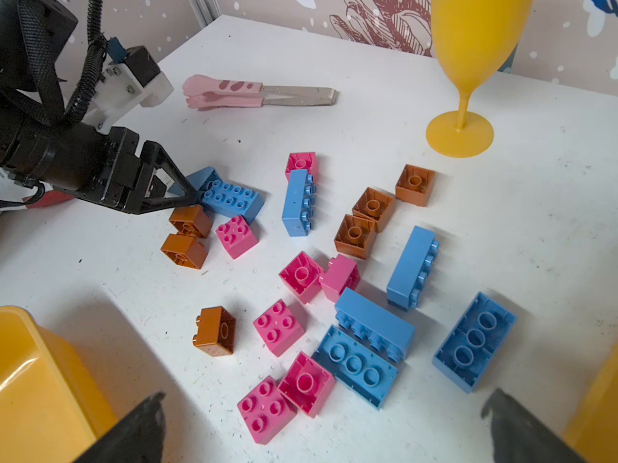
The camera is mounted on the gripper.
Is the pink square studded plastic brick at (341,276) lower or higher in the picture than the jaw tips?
In the picture, the pink square studded plastic brick at (341,276) appears higher than the jaw tips.
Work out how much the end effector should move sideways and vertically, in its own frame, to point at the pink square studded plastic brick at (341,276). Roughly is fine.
1 centimetre right, 8 centimetres down.
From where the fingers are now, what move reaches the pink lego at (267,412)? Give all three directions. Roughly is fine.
4 centimetres left, 14 centimetres down, 10 centimetres forward.
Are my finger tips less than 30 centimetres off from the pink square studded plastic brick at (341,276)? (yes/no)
Yes.
